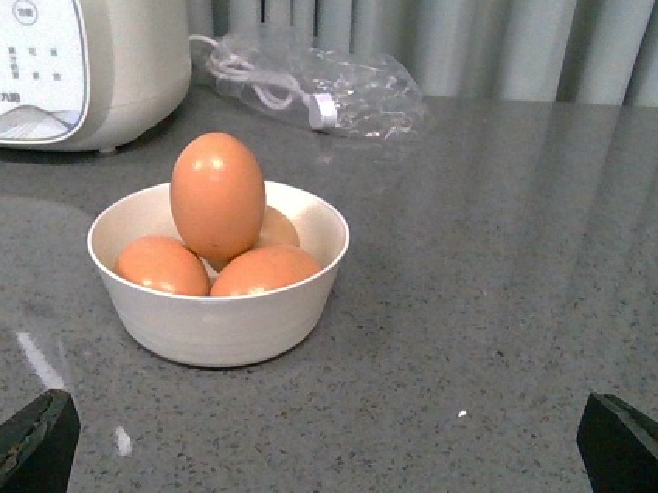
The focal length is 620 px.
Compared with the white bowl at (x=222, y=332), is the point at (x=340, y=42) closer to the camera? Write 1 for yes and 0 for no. 0
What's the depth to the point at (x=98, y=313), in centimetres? 30.2
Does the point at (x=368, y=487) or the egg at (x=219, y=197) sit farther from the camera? egg at (x=219, y=197)
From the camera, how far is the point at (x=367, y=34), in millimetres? 682
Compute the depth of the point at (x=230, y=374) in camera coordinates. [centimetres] 26.7
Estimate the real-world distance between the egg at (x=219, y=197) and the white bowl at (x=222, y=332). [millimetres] 58
